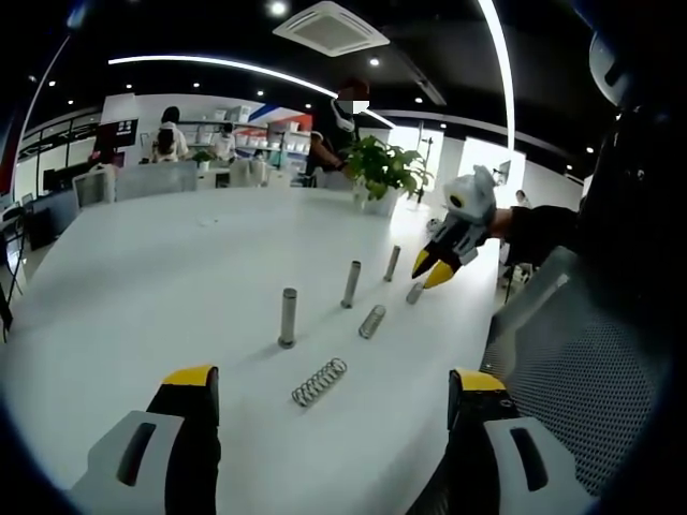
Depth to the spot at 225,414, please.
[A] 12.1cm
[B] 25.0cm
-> A
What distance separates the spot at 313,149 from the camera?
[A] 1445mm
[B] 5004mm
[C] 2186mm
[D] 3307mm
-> A
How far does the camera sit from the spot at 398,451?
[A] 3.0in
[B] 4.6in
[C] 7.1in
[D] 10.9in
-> B
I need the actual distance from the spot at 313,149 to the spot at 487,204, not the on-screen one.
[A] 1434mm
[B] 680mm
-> A
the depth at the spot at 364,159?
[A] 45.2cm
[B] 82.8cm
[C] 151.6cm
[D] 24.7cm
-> B
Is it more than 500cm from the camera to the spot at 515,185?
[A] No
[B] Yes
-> A
